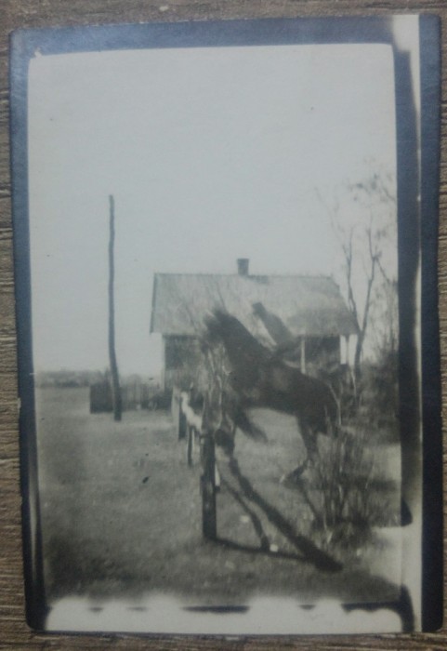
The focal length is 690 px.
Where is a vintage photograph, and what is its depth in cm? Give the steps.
Position in the image: (221, 327)
Opposite edges: (221, 25), (226, 634)
Span in the image = √((226 - 221)² + (634 - 25)²) = 609 px
Real span ≈ 8.7 cm
Distance from the camera = focal length · real span / span in the image = 690 · 8.7 / 609 = 9.9 cm
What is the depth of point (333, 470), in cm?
9.9
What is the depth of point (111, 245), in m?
0.10
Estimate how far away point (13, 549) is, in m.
0.10
